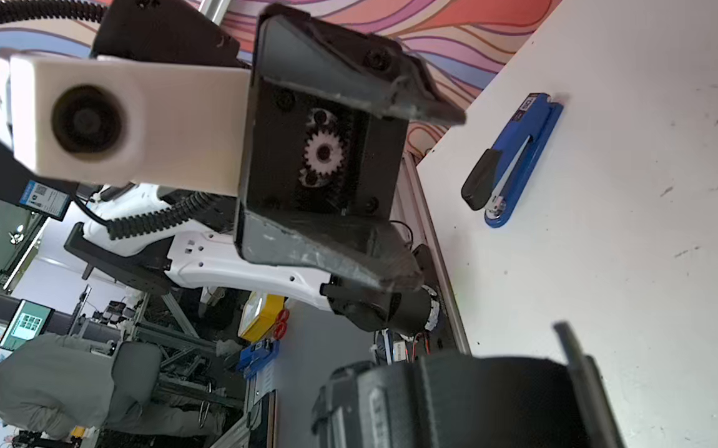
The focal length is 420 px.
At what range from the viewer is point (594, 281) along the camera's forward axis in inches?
14.78

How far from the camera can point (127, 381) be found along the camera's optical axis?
1758 mm

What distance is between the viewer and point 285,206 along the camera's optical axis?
182mm

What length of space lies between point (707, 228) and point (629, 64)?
0.657ft

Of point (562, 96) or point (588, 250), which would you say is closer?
point (588, 250)

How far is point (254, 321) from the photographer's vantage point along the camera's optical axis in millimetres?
904

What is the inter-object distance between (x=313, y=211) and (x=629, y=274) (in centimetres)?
30.5

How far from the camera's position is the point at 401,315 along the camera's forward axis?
1.644 feet

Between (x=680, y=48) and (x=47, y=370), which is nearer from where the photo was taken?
(x=680, y=48)

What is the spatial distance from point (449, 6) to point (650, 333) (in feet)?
1.637

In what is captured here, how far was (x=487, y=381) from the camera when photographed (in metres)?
0.077

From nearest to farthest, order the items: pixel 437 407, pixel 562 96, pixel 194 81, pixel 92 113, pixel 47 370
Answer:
pixel 437 407 < pixel 92 113 < pixel 194 81 < pixel 562 96 < pixel 47 370

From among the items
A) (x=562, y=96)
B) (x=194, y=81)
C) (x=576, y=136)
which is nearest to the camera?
(x=194, y=81)

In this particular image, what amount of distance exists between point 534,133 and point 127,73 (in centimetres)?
45.1

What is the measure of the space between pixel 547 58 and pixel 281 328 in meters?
0.667

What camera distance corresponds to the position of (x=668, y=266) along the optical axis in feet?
1.080

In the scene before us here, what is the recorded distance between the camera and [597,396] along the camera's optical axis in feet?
0.245

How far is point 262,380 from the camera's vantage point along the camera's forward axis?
87.9cm

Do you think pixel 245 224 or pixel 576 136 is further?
pixel 576 136

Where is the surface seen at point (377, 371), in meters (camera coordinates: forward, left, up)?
(0.087, -0.004, -0.029)

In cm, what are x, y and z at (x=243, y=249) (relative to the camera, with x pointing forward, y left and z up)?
(18.3, 5.0, -1.1)

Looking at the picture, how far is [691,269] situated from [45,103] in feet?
1.319

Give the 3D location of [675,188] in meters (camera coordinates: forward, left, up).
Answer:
(0.349, -0.268, 0.027)
